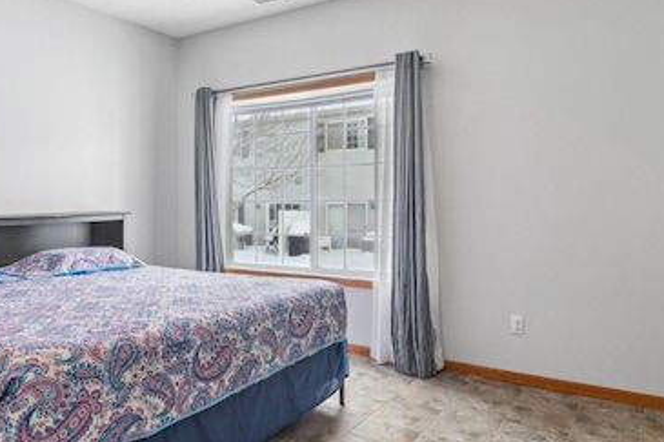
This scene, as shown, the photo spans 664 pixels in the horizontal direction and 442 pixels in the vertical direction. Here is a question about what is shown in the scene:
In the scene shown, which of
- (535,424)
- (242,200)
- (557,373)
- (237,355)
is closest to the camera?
(237,355)

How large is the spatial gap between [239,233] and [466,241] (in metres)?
2.02

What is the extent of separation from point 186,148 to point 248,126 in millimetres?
653

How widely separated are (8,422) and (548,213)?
3021 mm

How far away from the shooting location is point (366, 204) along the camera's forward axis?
13.2 ft

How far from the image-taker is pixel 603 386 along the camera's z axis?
323 centimetres

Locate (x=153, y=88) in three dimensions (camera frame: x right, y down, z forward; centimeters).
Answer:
(-163, -120, 449)

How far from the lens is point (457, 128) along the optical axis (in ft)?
11.7

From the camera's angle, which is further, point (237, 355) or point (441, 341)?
point (441, 341)

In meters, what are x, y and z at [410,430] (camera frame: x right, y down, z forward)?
(0.37, 1.04, 2.70)

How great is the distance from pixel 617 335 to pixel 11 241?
3797 millimetres

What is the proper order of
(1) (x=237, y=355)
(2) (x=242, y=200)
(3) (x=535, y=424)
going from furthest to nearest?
(2) (x=242, y=200) > (3) (x=535, y=424) > (1) (x=237, y=355)

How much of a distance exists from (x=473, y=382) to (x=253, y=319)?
1812 millimetres

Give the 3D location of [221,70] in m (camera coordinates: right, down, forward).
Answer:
(-1.01, -1.35, 4.50)

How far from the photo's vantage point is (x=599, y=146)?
3.19 meters

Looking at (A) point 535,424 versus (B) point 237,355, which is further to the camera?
(A) point 535,424

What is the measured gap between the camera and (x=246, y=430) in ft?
7.27

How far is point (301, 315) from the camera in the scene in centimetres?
255

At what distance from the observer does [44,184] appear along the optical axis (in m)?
3.58

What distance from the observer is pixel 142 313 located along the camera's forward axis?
6.59 feet

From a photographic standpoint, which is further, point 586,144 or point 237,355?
point 586,144

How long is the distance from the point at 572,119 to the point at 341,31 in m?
1.73

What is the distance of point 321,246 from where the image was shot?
4.24 meters
